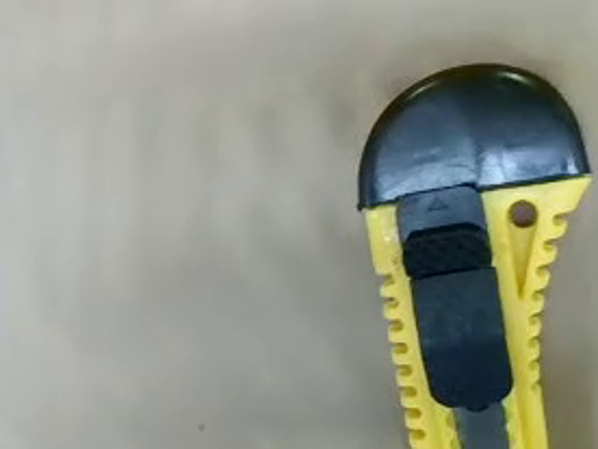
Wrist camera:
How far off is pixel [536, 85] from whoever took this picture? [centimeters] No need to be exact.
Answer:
12 centimeters
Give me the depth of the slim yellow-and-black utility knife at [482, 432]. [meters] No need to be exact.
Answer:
0.13 meters
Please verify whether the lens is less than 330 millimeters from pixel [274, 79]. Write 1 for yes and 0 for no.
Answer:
1
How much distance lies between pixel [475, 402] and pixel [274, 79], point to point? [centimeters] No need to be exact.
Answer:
6 centimeters
